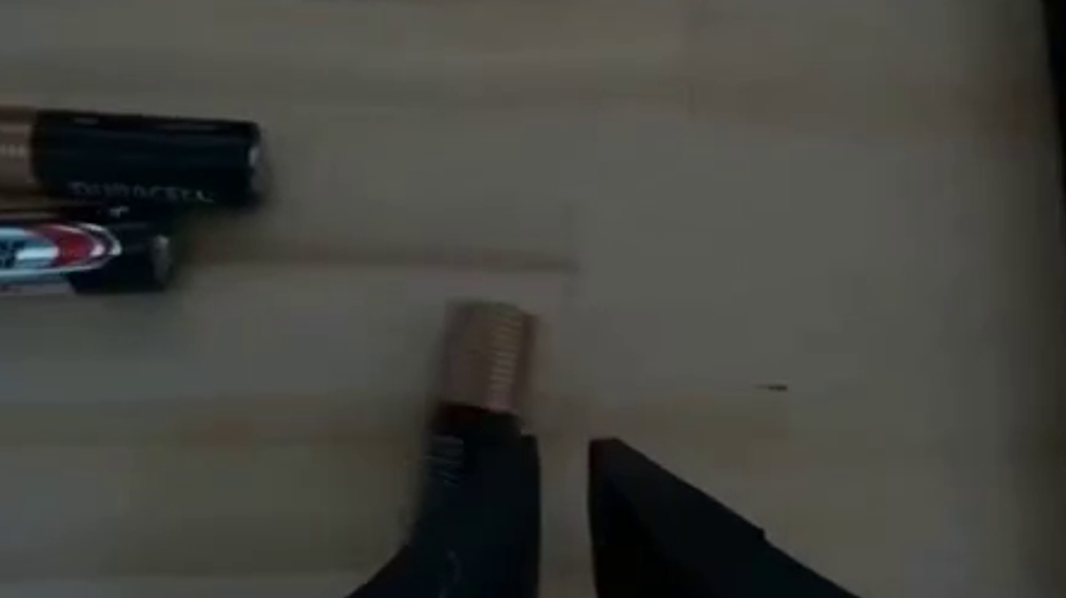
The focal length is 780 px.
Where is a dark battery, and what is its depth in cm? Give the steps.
Location: (6, 152)
Edges: (92, 201), (97, 115)
Apparent span = √((97 - 92)² + (201 - 115)²) = 86 px
True span ≈ 1.3 cm
Distance from the camera = focal length · true span / apparent span = 780 · 1.3 / 86 = 11.8 cm
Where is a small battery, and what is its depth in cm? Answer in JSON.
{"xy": [75, 250], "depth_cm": 11.7}
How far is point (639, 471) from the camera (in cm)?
8.9
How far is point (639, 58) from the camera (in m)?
0.142
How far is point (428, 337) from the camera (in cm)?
13.3
